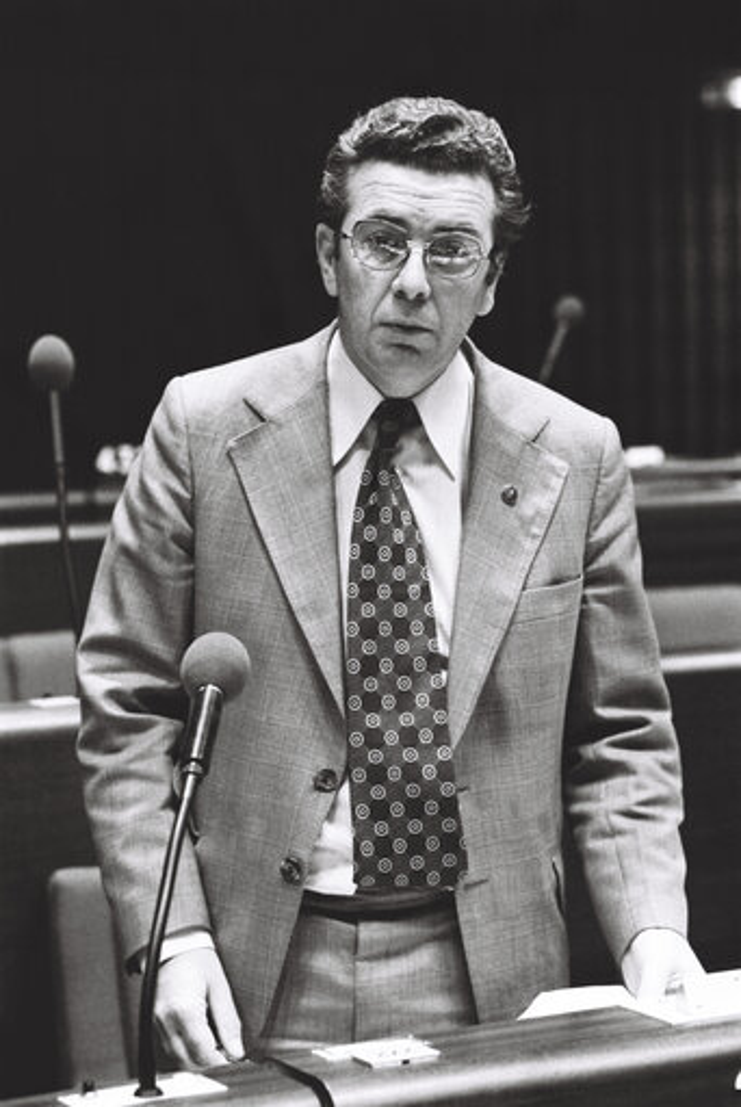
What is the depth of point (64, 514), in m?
5.360
